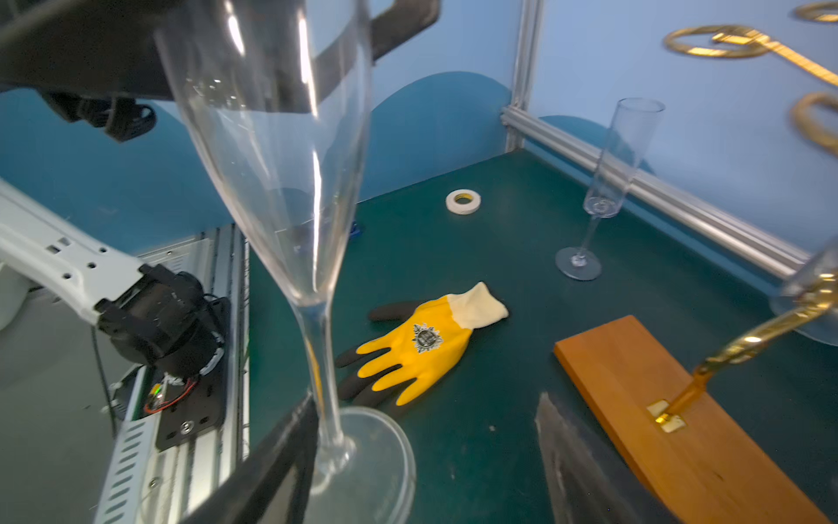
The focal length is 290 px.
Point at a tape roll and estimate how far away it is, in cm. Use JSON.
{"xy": [458, 208], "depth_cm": 64.1}
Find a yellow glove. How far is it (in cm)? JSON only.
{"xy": [420, 350], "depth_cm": 38.4}
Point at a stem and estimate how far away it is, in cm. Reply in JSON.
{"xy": [577, 259], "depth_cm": 50.6}
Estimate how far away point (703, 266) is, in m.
0.491
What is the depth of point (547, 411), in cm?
9.0
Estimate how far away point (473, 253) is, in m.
0.546
